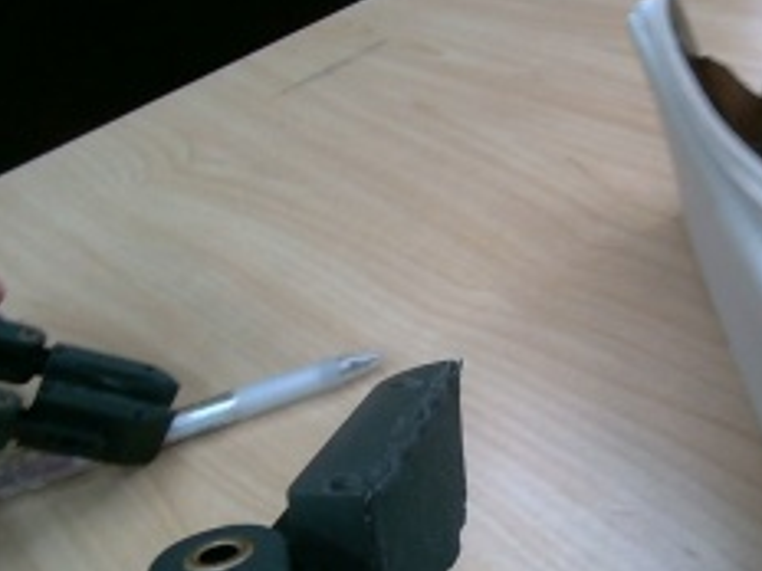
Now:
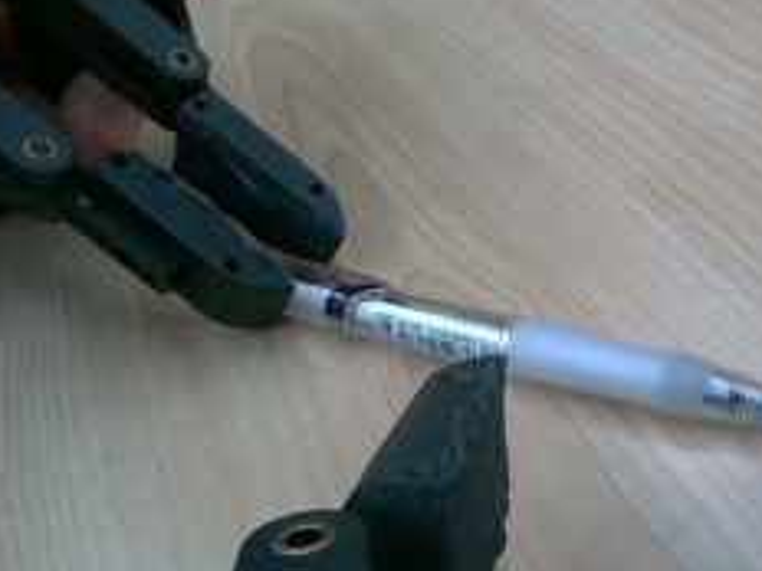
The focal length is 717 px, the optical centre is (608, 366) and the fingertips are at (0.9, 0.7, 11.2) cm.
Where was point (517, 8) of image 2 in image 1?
[262, 290]
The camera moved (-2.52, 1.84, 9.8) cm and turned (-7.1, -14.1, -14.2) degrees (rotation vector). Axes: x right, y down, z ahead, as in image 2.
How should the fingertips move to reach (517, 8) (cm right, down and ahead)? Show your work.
Match in image 1: (262, 290)
Lens distortion: small
Corrected for the turn = (262, 290) rotated by (7.1, 14.1, 14.2) degrees = (490, 151)
Shift in y = 151 - 8 = 143 px
Pixels from centre = 151 - 366 = -215 px
Depth = (focal length * move down - pixels from centre * move ahead) / shift = (717 * 1.84 - (-215) * 9.8) / 143 = (1319.28 - (-2107)) / 143 = 3426.28 / 143 = 24.0 cm
Right of the camera = (x - centre x) * depth / focal length = (517 - 608) * 24.0 / 717 = -3.0 cm
Down from the camera = (y - centre y) * depth / focal length = (8 - 366) * 24.0 / 717 = -12.0 cm
Offset = (right, down, depth) - fingertips = (-3.0, -12.0, 24.0) - (0.9, 0.7, 11.2) = (-3.9, -12.7, 12.8) cm
Between the fingers? no
